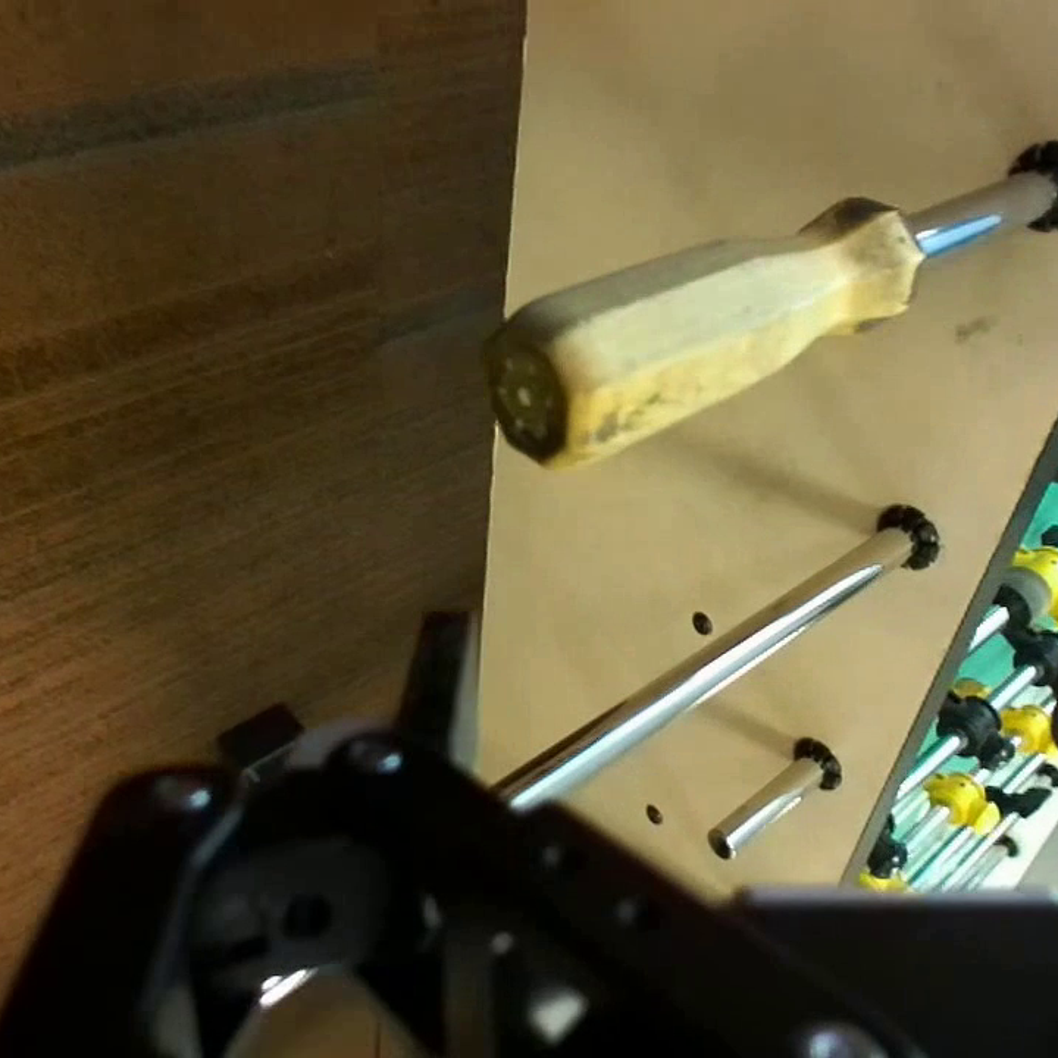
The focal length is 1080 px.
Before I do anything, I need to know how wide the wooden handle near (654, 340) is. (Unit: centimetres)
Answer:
3.4 centimetres
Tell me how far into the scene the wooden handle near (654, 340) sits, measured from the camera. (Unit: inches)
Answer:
8.8 inches
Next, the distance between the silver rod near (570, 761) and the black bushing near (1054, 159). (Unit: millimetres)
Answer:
249 millimetres
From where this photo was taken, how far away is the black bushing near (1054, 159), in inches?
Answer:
13.6 inches
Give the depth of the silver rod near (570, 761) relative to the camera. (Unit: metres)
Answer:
0.354 metres
